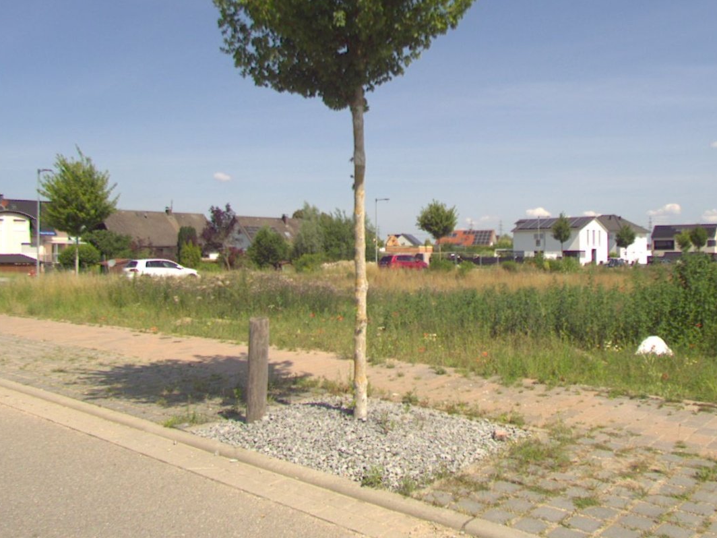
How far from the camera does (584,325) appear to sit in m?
9.22

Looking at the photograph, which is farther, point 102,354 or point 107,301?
point 107,301

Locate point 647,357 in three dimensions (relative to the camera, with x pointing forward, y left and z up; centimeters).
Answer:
(795, -345, -102)

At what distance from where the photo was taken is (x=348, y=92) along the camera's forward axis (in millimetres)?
5306

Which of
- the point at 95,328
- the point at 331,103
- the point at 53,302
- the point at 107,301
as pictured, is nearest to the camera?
the point at 331,103

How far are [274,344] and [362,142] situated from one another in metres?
5.87

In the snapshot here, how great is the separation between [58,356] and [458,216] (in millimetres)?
46113

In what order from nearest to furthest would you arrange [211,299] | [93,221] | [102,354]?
[102,354]
[211,299]
[93,221]

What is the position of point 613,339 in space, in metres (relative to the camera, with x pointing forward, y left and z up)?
(8.75, -3.35, -0.90)

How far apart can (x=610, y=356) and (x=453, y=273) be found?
41.9 meters

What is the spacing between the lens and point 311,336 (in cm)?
1141

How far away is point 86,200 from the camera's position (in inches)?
1267

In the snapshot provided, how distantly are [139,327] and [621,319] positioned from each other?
926 cm

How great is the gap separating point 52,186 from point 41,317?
704 inches

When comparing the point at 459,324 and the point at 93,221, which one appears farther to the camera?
the point at 93,221

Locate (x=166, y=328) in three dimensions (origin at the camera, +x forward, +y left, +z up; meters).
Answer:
(13.36, 3.74, -1.13)

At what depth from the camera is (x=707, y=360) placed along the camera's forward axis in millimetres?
7665

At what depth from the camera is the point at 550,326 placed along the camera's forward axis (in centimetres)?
951

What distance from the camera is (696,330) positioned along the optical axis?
8068 millimetres

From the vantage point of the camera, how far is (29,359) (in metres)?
9.92

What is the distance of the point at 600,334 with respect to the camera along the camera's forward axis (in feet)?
29.4

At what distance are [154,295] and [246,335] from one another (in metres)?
7.94

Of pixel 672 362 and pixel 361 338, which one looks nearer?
pixel 672 362
